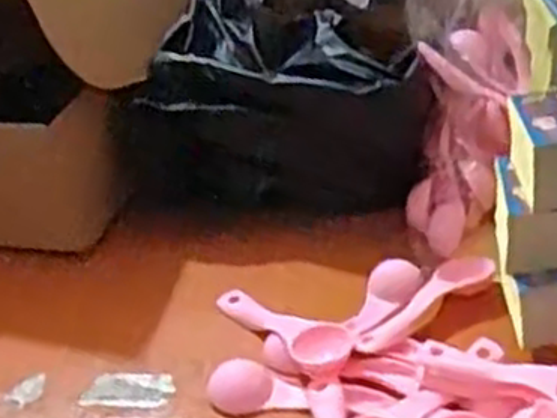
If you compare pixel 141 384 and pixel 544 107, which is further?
pixel 141 384

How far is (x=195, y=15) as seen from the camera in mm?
755

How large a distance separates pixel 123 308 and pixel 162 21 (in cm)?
22.1

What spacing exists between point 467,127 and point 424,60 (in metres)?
0.05

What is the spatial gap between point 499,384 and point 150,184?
29.4 cm

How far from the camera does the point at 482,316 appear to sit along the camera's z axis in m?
0.61

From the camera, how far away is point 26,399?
0.59 metres

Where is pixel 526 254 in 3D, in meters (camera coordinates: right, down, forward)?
(0.127, 0.024, 0.512)

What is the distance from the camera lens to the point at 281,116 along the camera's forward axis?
68.1 centimetres

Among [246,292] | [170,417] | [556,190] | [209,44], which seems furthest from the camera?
[209,44]

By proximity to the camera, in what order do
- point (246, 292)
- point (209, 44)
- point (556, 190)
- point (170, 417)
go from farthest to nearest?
point (209, 44)
point (246, 292)
point (170, 417)
point (556, 190)

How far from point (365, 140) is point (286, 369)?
0.17 meters

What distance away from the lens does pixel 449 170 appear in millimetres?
661

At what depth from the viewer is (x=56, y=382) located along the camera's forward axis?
600 mm

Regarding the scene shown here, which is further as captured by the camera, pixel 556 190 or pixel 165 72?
pixel 165 72

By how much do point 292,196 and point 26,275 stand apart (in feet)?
0.62

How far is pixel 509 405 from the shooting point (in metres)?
0.52

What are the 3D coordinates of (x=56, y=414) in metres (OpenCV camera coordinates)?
(-0.128, 0.118, 0.583)

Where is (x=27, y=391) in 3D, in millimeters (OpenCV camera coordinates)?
(-148, 107, 595)

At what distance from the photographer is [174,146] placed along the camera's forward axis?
69.3 cm

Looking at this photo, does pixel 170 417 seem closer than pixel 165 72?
Yes

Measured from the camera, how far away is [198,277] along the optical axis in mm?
669

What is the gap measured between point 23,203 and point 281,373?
9.39 inches
